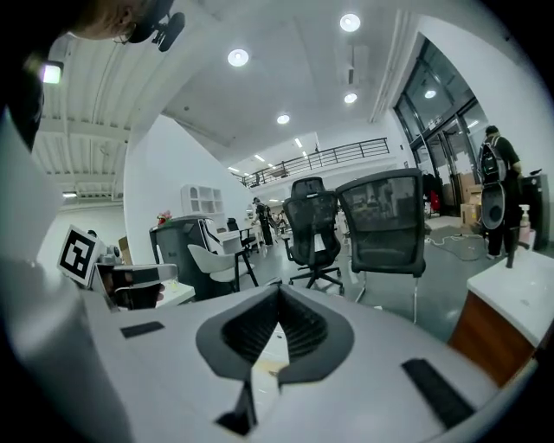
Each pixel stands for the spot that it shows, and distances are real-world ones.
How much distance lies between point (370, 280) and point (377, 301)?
36.8cm

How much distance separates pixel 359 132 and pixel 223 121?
20.990ft

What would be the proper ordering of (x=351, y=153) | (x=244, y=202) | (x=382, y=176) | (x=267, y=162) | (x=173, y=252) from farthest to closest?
(x=267, y=162)
(x=351, y=153)
(x=244, y=202)
(x=173, y=252)
(x=382, y=176)

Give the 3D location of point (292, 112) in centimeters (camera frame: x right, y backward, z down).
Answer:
(49.9, -505.6, -504.7)

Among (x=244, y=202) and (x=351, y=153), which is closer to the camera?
(x=244, y=202)

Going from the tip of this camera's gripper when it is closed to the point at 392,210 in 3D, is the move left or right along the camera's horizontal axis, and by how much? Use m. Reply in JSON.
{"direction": "right", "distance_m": 0.628}

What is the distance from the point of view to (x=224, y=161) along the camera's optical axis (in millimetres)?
6893

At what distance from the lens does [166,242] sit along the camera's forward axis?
1105 millimetres

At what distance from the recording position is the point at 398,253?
62.6 cm

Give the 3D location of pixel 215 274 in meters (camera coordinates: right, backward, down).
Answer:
(-0.658, -1.163, 0.542)

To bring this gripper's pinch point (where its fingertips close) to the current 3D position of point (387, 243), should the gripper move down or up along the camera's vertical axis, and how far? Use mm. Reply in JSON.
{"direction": "down", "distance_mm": 94}

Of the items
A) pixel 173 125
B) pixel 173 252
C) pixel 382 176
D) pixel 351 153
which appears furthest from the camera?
pixel 351 153

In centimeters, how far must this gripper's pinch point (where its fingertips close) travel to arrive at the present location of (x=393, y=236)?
88.3

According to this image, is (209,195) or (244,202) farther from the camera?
(244,202)

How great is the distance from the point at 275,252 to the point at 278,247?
60.1 cm

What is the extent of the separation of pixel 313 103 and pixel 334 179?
11.870 feet

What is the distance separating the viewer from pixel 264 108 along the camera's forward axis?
4.649 metres

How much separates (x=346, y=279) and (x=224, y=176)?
4.067 m

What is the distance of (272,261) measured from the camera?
8.834 feet

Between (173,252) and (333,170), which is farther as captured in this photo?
(333,170)

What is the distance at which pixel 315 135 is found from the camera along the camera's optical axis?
5832mm

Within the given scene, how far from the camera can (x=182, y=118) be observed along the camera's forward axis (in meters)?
3.912

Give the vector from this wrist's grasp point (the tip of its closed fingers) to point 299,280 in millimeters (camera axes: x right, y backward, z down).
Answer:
(251, -1518, 746)

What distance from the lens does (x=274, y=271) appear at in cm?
214.6

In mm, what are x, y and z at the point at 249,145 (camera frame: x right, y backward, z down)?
(-1739, -6513, -4099)

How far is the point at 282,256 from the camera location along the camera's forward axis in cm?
293.2

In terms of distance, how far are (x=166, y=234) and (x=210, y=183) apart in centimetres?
249.6
